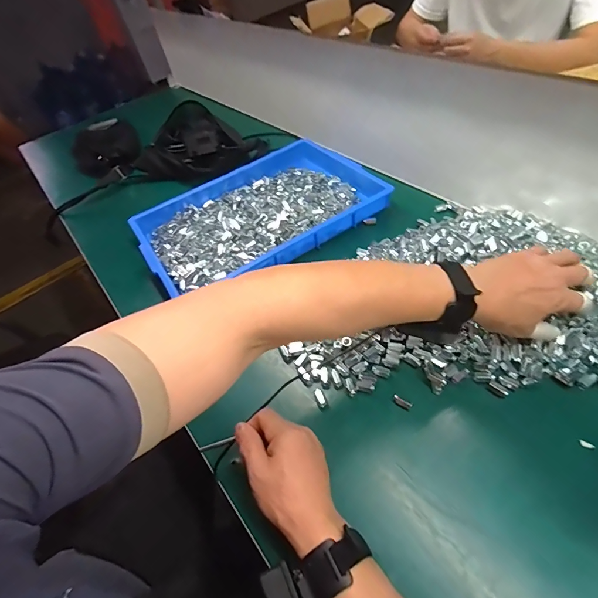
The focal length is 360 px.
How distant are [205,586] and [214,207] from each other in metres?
0.610

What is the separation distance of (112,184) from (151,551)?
2.482 feet

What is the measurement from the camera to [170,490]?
0.552m

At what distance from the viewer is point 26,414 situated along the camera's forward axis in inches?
7.73

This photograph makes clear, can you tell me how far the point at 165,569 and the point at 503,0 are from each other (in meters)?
1.517

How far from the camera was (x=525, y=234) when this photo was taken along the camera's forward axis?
18.33 inches

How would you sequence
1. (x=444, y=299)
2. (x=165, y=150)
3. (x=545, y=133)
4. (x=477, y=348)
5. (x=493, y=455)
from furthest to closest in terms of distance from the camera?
1. (x=165, y=150)
2. (x=545, y=133)
3. (x=477, y=348)
4. (x=493, y=455)
5. (x=444, y=299)

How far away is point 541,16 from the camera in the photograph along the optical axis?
99.6 cm

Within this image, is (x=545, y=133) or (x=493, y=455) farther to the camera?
(x=545, y=133)

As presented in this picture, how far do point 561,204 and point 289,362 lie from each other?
0.456 m

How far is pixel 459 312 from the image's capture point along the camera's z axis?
1.167 ft

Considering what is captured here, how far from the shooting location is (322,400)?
44.1 centimetres

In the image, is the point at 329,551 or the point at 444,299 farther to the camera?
the point at 444,299

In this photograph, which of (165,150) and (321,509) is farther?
(165,150)

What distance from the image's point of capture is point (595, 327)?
1.408 ft

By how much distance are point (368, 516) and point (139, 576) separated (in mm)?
331

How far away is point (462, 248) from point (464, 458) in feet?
0.888

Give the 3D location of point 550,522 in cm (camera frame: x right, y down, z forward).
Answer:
(23.9, 21.2, 34.0)

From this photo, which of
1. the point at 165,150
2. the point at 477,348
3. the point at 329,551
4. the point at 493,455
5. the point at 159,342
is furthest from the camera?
the point at 165,150

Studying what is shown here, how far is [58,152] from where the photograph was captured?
1.032 metres

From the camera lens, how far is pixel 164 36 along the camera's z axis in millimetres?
1159

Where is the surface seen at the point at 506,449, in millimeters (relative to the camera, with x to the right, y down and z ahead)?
(222, 161, 383)

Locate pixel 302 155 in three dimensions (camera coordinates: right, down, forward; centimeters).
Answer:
(0.7, -31.9, 79.8)
